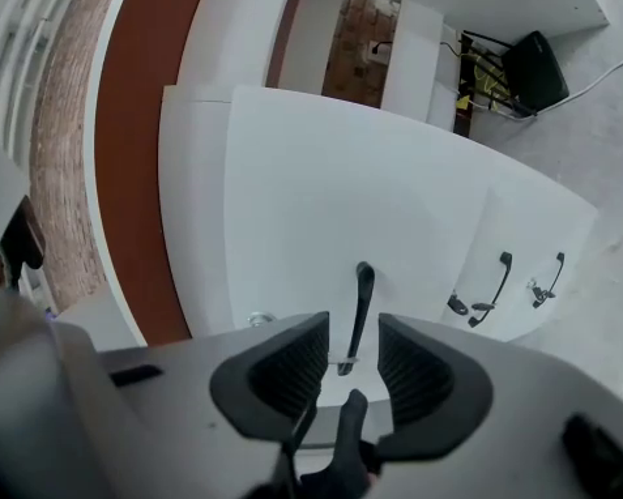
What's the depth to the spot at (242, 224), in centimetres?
11.6 centimetres

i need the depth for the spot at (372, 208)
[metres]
0.111 metres

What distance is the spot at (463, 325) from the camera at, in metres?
0.212 metres

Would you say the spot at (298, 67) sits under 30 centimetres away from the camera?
no

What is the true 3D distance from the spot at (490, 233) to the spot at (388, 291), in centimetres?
13.2 centimetres

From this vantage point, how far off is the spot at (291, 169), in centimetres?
10.2 centimetres

